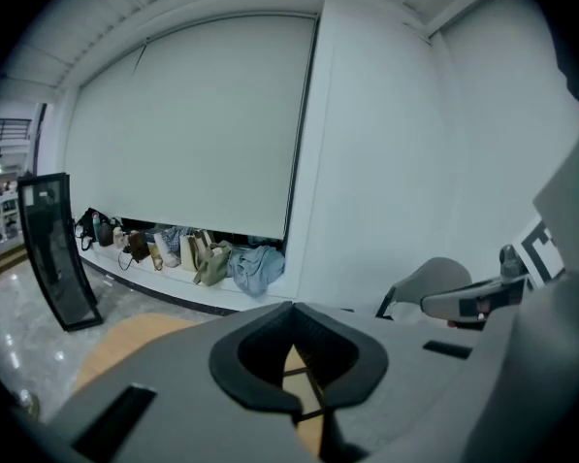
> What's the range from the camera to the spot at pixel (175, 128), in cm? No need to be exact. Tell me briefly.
Seen from the camera, the spot at pixel (175, 128) lies at a depth of 79 cm.
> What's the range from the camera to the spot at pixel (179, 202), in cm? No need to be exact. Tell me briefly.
Seen from the camera, the spot at pixel (179, 202) lies at a depth of 95 cm.
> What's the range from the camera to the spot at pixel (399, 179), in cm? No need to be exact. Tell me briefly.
Seen from the camera, the spot at pixel (399, 179) lies at a depth of 75 cm.
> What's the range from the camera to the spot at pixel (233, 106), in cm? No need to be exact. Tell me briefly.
Seen from the camera, the spot at pixel (233, 106) lies at a depth of 79 cm.
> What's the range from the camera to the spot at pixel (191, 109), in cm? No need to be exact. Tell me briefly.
Seen from the camera, the spot at pixel (191, 109) lies at a depth of 77 cm.
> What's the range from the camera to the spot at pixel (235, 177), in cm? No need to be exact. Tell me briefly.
Seen from the camera, the spot at pixel (235, 177) lies at a depth of 93 cm.
